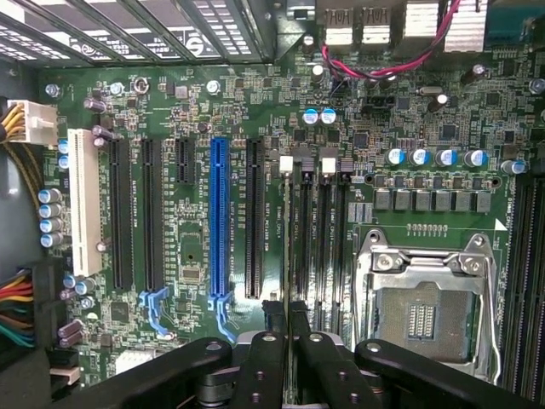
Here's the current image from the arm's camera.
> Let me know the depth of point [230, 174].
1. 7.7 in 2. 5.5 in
1. 7.7 in
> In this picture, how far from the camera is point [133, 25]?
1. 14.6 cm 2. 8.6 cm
1. 14.6 cm
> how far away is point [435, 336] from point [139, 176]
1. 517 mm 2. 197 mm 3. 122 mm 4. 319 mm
2. 197 mm
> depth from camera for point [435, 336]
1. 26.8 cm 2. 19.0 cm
2. 19.0 cm
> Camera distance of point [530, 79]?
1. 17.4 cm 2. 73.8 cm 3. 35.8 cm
1. 17.4 cm
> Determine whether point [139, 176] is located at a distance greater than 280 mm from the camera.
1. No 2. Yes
1. No
